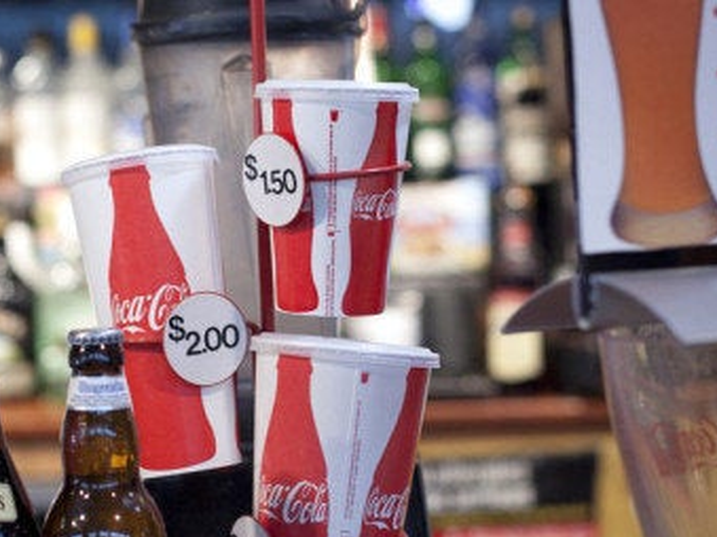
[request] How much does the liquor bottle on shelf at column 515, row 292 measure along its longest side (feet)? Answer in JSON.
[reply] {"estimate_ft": 1}
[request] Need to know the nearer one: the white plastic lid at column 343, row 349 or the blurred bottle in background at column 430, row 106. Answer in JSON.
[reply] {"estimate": "white plastic lid"}
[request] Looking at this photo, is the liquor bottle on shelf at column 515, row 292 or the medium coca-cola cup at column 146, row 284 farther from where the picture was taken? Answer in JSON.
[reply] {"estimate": "liquor bottle on shelf"}
